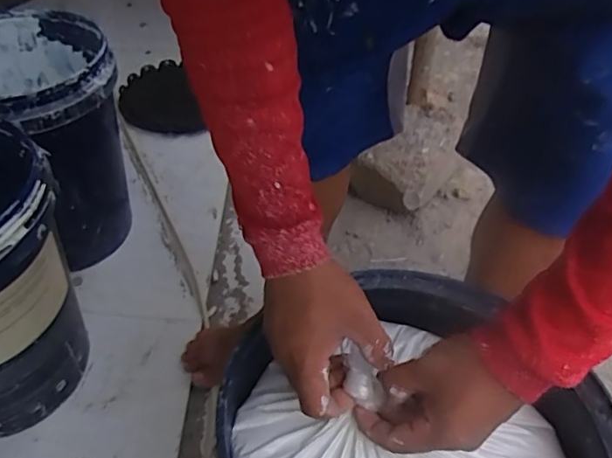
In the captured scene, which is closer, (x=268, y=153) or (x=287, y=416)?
(x=268, y=153)

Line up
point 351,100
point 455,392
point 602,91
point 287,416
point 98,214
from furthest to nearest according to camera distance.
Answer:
point 98,214 > point 351,100 > point 602,91 > point 287,416 > point 455,392

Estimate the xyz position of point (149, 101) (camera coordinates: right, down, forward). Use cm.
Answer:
(-41.0, -32.6, 134.2)

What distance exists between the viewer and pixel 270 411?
0.451m

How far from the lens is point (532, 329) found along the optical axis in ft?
1.168

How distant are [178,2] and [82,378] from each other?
621mm

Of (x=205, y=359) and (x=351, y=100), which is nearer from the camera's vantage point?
(x=351, y=100)

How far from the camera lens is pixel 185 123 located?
55.99 inches

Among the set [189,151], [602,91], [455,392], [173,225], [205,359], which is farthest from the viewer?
[189,151]

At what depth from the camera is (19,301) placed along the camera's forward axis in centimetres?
57.1

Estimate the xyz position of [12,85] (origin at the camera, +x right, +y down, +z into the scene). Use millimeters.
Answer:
(-539, -264, 919)

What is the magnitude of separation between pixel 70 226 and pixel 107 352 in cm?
21.4

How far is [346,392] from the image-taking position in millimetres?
423

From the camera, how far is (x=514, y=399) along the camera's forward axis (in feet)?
1.206

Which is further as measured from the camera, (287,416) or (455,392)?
(287,416)

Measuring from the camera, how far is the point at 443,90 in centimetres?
151.1

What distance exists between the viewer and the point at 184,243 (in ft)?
3.213

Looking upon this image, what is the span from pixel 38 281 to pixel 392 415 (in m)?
0.433

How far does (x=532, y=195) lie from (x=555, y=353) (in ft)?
0.939

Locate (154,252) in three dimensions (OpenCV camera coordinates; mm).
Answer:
(-298, 46, 1000)

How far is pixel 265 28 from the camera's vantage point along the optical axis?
36.4cm

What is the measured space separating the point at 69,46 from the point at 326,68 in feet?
1.922

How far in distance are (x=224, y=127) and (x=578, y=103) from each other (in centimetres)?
32.6
